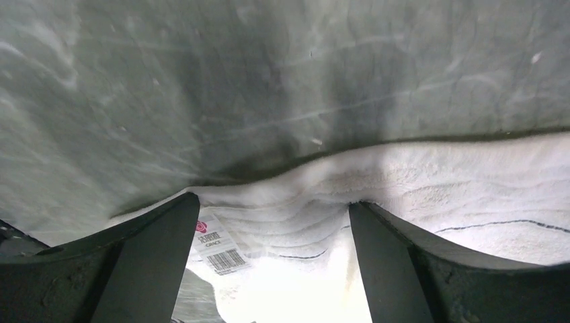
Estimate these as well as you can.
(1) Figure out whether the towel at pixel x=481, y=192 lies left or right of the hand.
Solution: right
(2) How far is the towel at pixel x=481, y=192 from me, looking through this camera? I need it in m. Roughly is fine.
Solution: about 0.13 m
